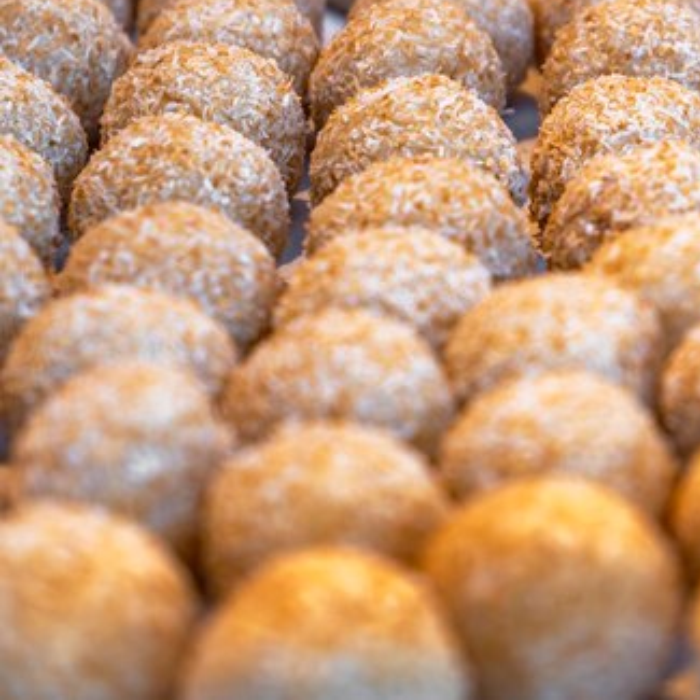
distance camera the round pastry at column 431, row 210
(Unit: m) The distance between the lens and the round pastry at column 431, row 210 is 0.732 metres.
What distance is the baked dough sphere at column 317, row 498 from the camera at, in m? Judging by eye, the baked dough sphere at column 317, row 498 is 0.625 metres from the camera.
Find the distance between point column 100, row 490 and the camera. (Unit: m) Point column 100, row 490 is at a depth of 0.637 metres.
